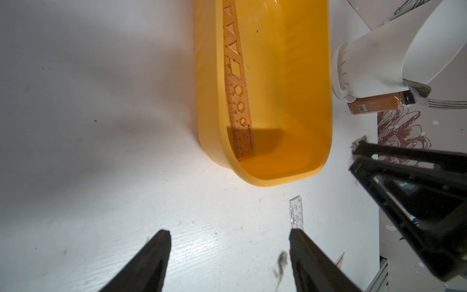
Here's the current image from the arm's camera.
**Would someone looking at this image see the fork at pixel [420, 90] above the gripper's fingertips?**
yes

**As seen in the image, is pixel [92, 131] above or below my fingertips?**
above

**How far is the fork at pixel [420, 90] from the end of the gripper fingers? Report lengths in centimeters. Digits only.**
35.4

